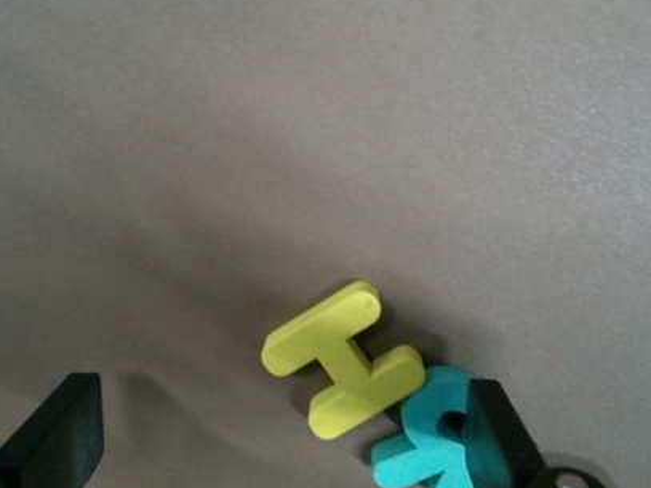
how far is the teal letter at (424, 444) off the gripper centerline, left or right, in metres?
Right 0.035 metres.

